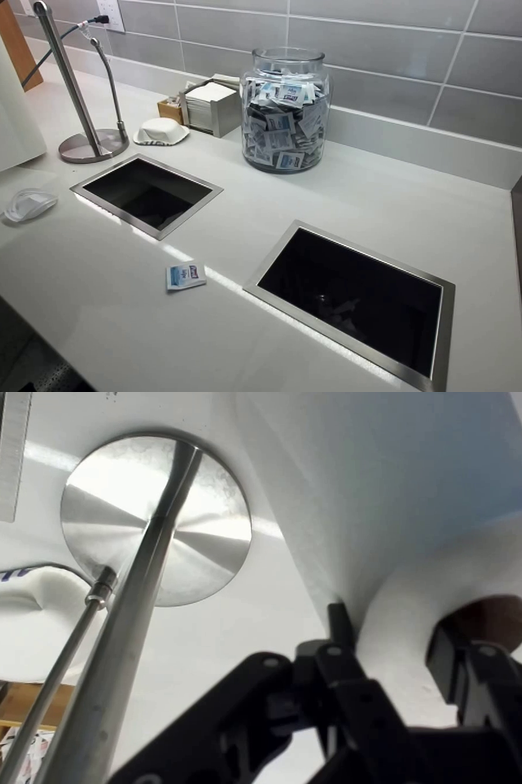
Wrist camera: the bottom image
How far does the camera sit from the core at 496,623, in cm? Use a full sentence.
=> The core at 496,623 lies at roughly 13.7 centimeters from the camera.
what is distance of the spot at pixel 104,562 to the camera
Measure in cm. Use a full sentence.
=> The spot at pixel 104,562 is at a depth of 41.8 centimeters.
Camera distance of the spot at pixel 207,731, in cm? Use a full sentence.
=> Seen from the camera, the spot at pixel 207,731 lies at a depth of 9.4 centimeters.
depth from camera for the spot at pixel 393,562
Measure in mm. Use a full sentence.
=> The range from the camera to the spot at pixel 393,562 is 123 millimeters.
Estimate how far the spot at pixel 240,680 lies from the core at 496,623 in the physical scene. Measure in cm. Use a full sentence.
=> distance from the core at 496,623 to the spot at pixel 240,680 is roughly 8.9 centimeters
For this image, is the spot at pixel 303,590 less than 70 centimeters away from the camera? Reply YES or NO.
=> YES
